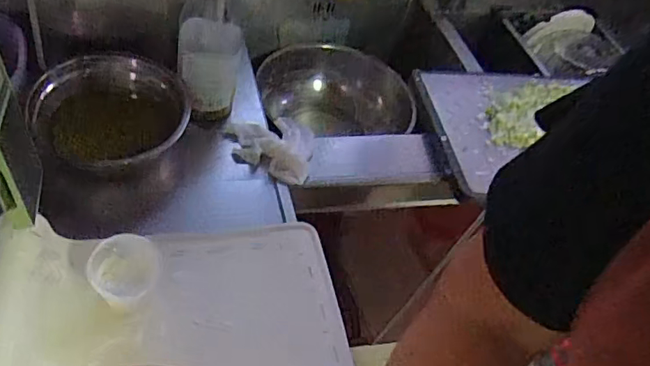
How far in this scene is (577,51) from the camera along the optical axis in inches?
43.97

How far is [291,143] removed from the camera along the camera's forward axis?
2.411ft

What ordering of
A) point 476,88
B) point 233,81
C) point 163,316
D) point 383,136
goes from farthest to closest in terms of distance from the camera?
point 476,88 → point 383,136 → point 233,81 → point 163,316

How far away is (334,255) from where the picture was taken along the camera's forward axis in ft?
4.773

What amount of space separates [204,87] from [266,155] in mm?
128

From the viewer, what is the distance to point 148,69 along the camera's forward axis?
27.50 inches

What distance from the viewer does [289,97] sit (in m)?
1.124

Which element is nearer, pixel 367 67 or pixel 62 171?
pixel 62 171

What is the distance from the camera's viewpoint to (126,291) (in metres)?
0.531

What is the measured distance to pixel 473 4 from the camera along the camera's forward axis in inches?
45.49

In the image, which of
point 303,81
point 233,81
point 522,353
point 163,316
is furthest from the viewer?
point 303,81

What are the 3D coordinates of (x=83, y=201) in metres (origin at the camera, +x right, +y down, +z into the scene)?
(-0.312, 0.023, 0.629)

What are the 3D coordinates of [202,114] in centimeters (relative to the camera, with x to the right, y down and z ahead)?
(-17.7, -9.8, 73.4)

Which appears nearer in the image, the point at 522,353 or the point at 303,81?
the point at 522,353

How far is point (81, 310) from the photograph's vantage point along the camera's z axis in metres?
0.516

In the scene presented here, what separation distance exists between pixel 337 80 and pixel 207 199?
55.3 cm

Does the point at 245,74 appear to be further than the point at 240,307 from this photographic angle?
Yes

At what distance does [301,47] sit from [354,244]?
579mm

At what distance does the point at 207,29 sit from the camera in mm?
696

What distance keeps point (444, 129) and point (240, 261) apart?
0.407 m

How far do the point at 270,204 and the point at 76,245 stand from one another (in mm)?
259

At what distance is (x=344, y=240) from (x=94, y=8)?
873mm

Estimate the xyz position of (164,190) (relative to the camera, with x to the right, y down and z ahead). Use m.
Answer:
(-0.215, 0.010, 0.671)
